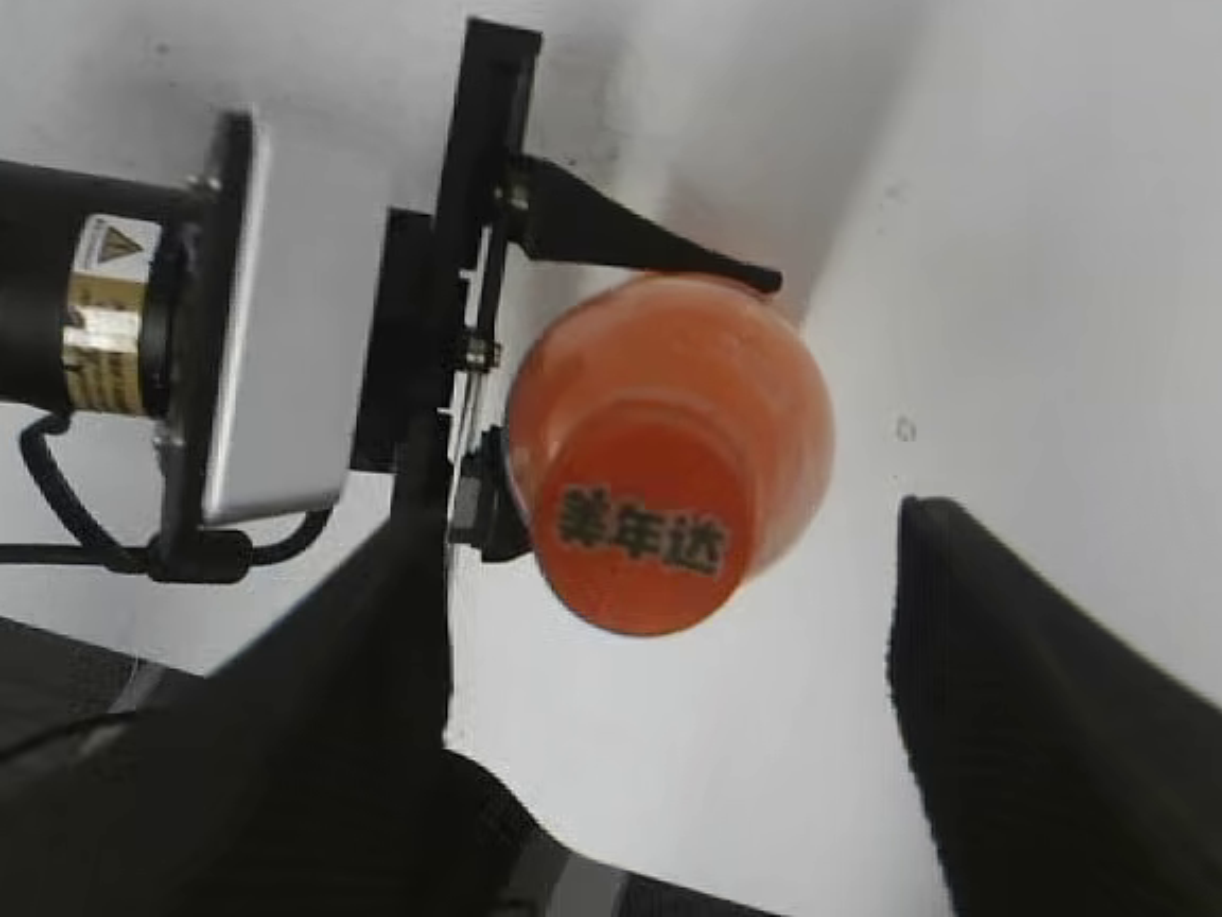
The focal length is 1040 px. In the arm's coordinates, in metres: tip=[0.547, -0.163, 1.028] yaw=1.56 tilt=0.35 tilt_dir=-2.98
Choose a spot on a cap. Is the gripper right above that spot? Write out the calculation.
Cap: at (639, 523)
Spot straight below the gripper: (674, 584)
Gap right in the image ≈ -0.004 m
Gap up in the image ≈ 0.008 m
Image right, in the arm's axes = (cos(yaw), sin(yaw)) = (cos(1.56), sin(1.56)) = (0.011, 1.000)
Image up, in the arm's axes = (-sin(yaw), cos(yaw)) = (-1.000, 0.011)
Move = gap right × image right + gap up × image up = -0.004 × (0.011, 1.000) + 0.008 × (-1.000, 0.011) = (-0.008, -0.004) m
Goal = tip + move = (0.547, -0.163) + (-0.008, -0.004) = (0.539, -0.167) m
Distance to move = √((-0.008)² + (-0.004)²) = 0.009 m
Lined up (within 0.02 m)? 0.009 < 0.02, so yes
